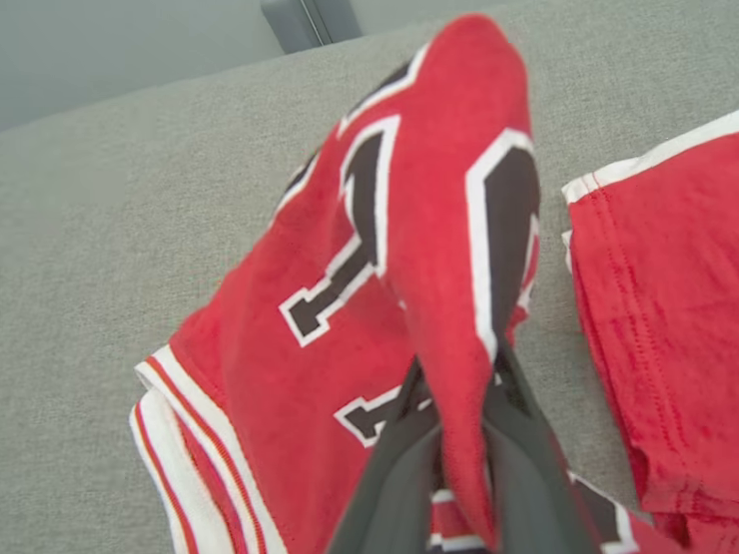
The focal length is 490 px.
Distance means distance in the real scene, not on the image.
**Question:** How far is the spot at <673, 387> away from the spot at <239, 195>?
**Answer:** Approximately 24.3 cm.

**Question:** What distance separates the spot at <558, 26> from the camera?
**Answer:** Depth: 29.6 cm.

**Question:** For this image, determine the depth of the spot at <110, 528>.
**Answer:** Approximately 23.3 cm.

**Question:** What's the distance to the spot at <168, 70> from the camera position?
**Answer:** Roughly 68.3 cm from the viewpoint.

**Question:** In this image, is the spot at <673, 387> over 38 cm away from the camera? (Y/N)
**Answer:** N

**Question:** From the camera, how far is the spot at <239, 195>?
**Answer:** Roughly 29.6 cm.

